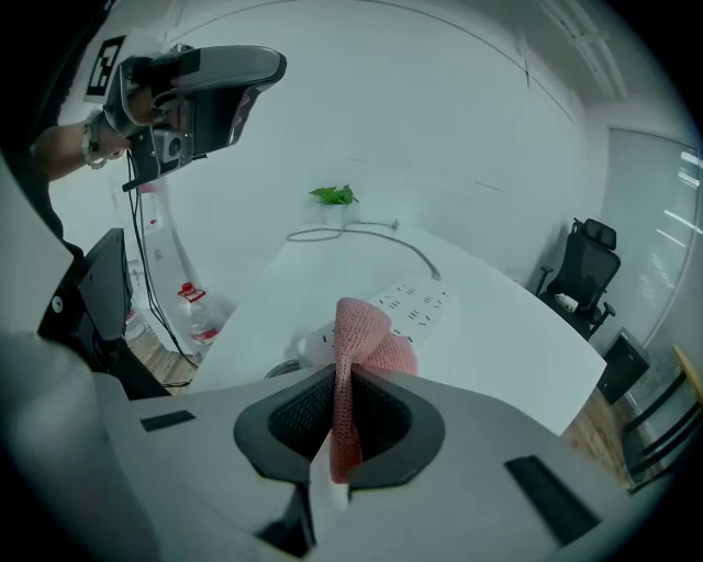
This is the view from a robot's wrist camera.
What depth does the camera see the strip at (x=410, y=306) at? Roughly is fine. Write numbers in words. One hundred ninety-seven millimetres.
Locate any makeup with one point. Not in view.
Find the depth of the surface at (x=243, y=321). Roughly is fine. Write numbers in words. Two hundred four millimetres.
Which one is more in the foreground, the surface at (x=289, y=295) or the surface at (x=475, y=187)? The surface at (x=289, y=295).
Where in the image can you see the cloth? (x=359, y=343)
